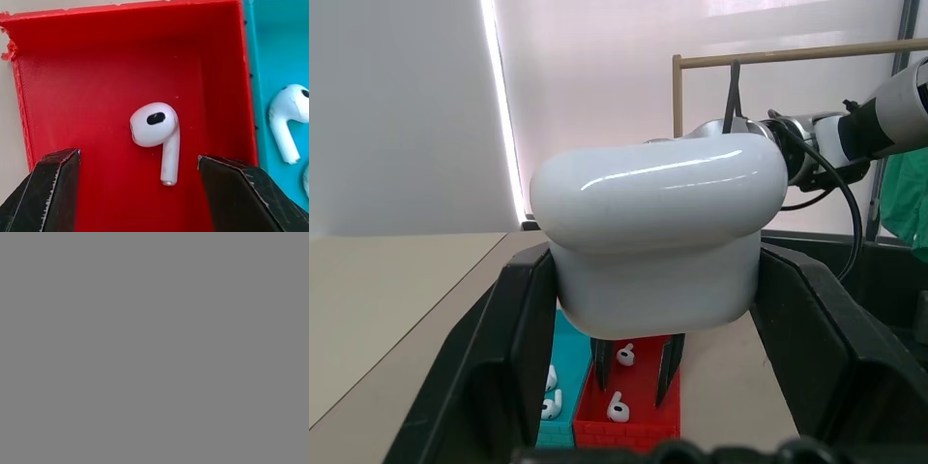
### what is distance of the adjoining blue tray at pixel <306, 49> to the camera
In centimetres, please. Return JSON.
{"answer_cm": 12.4}

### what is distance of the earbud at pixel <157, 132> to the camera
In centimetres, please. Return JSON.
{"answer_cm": 10.3}

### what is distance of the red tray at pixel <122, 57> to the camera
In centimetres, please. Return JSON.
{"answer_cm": 11.1}

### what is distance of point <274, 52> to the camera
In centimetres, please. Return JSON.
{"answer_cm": 12.1}

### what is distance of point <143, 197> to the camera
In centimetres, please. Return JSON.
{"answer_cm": 10.8}

